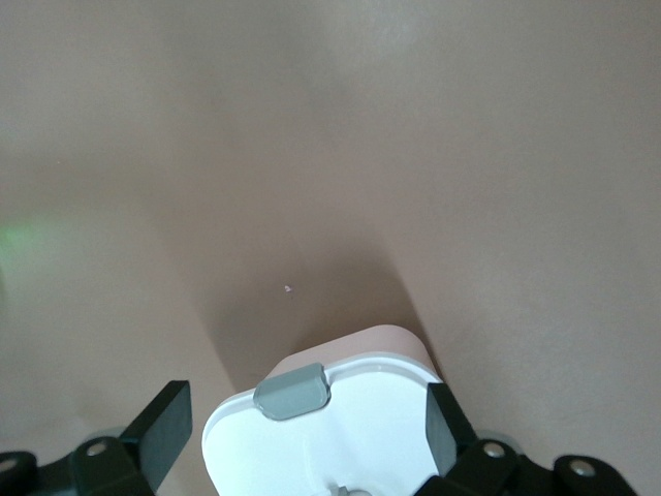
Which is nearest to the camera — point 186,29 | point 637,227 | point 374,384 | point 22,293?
point 374,384

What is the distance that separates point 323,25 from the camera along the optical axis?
1.351 ft

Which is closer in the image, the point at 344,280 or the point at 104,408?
the point at 344,280

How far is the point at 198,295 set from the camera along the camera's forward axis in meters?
0.503

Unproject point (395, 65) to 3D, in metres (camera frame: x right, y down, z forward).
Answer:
(0.063, -0.191, 0.407)

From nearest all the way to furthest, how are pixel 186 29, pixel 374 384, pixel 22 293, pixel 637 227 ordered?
pixel 374 384 → pixel 637 227 → pixel 186 29 → pixel 22 293

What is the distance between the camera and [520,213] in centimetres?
41.4

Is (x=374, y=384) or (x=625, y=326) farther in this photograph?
(x=625, y=326)

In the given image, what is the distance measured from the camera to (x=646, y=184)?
386mm

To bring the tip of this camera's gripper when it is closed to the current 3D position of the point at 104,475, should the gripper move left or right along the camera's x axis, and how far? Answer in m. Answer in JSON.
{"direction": "left", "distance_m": 0.043}

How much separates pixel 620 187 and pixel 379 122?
9.73 inches

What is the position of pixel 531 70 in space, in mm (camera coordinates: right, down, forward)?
(192, -176, 385)

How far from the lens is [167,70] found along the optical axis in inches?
17.80

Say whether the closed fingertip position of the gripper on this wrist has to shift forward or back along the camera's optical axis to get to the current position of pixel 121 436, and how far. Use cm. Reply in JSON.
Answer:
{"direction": "back", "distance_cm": 4.8}

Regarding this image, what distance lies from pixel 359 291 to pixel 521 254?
0.585 ft

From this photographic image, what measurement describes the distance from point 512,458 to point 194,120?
460mm

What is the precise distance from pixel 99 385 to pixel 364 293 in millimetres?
406

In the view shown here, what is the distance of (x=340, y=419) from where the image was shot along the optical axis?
0.325 meters

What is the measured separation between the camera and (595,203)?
398 mm

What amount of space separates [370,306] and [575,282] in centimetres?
21.9

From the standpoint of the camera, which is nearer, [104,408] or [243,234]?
[243,234]

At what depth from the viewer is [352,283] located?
463 millimetres

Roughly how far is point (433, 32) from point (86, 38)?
39.4 centimetres

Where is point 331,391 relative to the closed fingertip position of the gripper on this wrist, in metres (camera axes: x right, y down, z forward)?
(0.008, 0.049, 0.156)

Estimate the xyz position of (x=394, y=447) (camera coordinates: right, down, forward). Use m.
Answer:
(0.049, 0.158, 0.323)

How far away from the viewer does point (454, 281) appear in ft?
1.446

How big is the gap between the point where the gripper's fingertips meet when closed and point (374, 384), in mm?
159
